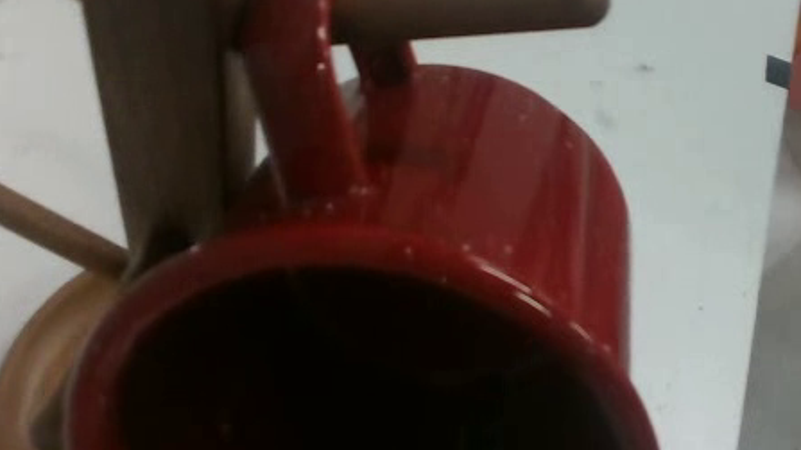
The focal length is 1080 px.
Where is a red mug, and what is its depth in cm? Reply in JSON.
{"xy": [414, 275], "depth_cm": 16.2}
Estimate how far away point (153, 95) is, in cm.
18.9
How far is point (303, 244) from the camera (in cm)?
16.1
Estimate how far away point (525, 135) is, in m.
0.211
